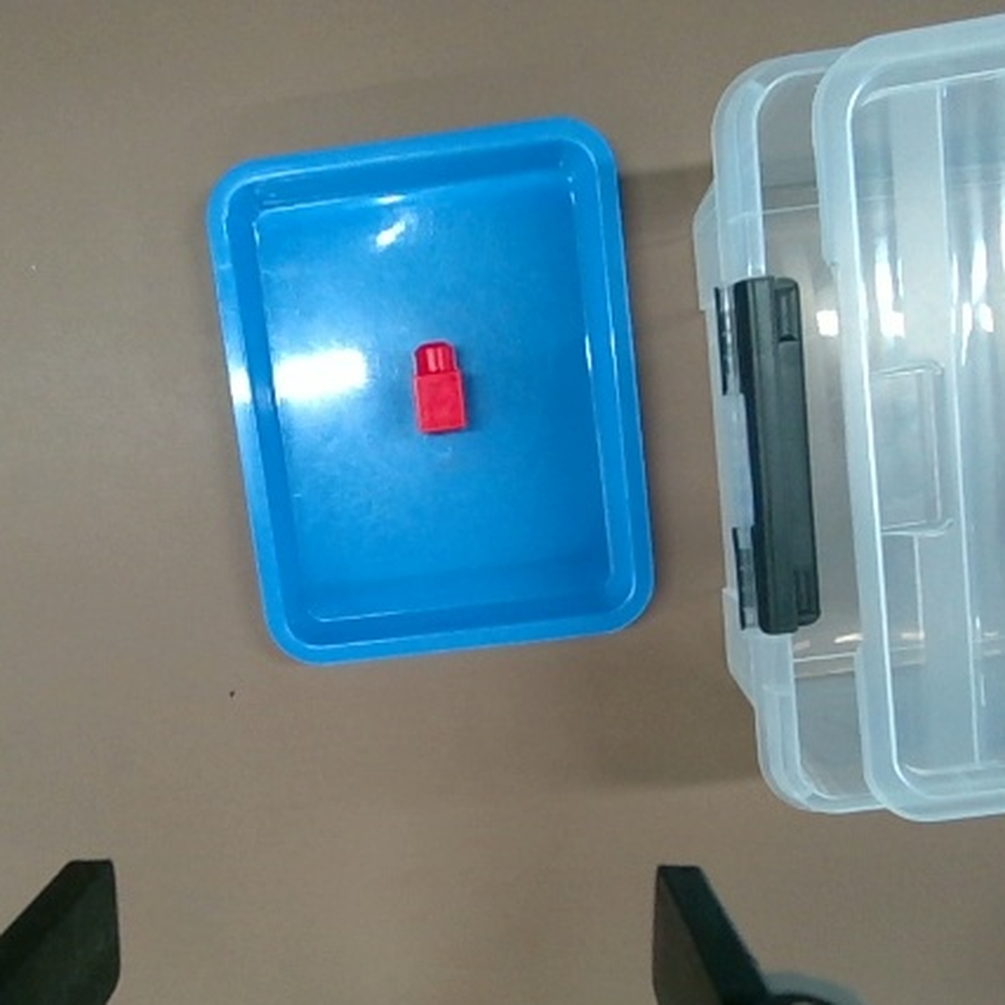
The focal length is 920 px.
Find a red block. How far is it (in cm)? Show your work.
Position in the image: (438, 389)
Opposite edges: (434, 341), (443, 433)
Span in the image = √((443 - 434)² + (433 - 341)²) = 92 px
Physical span ≈ 6.0 cm
Depth = focal length · physical span / span in the image = 920 · 6.0 / 92 = 60.0 cm
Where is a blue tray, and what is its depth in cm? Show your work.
Position in the image: (243, 424)
Opposite edges: (405, 139), (469, 648)
Span in the image = √((469 - 405)² + (648 - 139)²) = 513 px
Physical span ≈ 33.4 cm
Depth = focal length · physical span / span in the image = 920 · 33.4 / 513 = 59.9 cm
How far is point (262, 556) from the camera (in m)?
0.63
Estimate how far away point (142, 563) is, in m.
0.65
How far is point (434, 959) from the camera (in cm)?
69.0
